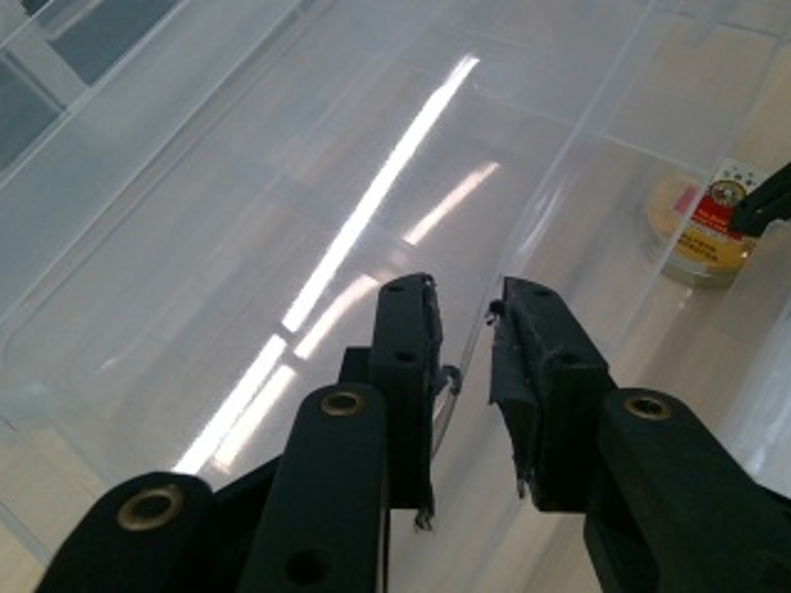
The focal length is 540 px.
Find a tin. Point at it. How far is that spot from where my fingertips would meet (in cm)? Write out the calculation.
Where the fingertips would meet: pixel (466, 332), depth ≈ 11.4 cm
Tin: pixel (708, 228), depth ≈ 28.2 cm
Ahead = object depth − fingertip depth = 28.2 − 11.4 = 16.8 cm
Right of the fingertips ≈ 14.2 cm
Down from the fingertips ≈ -4.4 cm
Straight-line distance = √(ahead² + right² + down²) = √(16.8² + 14.2² + (-4.4)²) = 22.4 cm
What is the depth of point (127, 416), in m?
0.28
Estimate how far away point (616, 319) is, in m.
0.29
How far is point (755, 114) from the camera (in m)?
0.33
